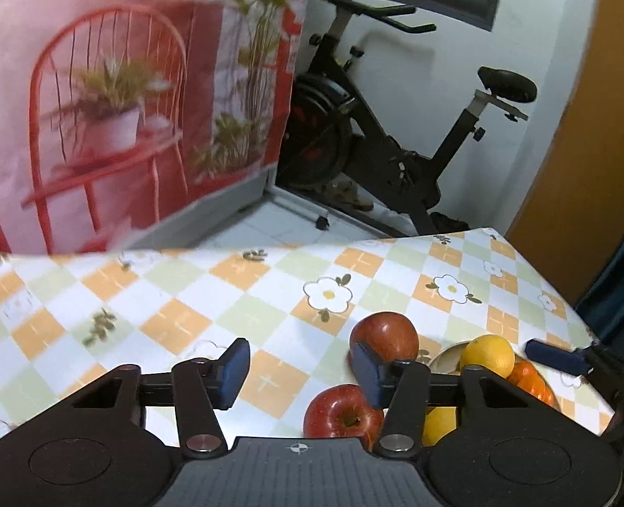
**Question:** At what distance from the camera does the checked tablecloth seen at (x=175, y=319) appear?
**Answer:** 30.5 centimeters

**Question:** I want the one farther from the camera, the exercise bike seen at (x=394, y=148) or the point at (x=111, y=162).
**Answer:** the exercise bike seen at (x=394, y=148)

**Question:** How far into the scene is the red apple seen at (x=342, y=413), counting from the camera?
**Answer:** 20.6 centimeters

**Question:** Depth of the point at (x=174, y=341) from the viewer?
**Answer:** 28.4 centimeters

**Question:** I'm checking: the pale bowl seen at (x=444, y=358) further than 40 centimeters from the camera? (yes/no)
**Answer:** no

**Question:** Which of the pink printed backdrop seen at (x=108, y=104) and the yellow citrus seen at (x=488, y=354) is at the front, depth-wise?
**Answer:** the yellow citrus

